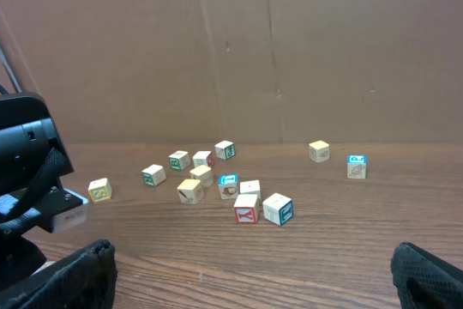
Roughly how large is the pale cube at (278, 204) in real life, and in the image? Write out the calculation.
True span ~ 4.4 cm
Opposite edges: (278, 193), (278, 224)
Span in the image = 224 - 193 = 31 px
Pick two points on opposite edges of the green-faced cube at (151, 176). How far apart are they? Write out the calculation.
True span ~ 4.2 cm
Opposite edges: (144, 180), (164, 170)
Span in the image = sqrt((164 - 144)**2 + (180 - 170)**2) = 22 px
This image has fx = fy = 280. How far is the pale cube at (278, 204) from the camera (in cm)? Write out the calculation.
Depth = focal length * true span / span in the image = 280 * 4.4 / 31 = 39.7 cm
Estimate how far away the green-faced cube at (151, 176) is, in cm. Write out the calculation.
Depth = focal length * true span / span in the image = 280 * 4.2 / 22 = 53.5 cm
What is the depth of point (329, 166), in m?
0.524
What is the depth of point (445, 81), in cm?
50.8
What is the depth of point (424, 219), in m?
0.365
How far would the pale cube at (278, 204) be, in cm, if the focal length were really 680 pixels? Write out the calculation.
Depth = focal length * true span / span in the image = 680 * 4.4 / 31 = 96.5 cm
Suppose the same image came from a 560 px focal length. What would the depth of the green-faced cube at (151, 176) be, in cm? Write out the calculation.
Depth = focal length * true span / span in the image = 560 * 4.2 / 22 = 106.9 cm
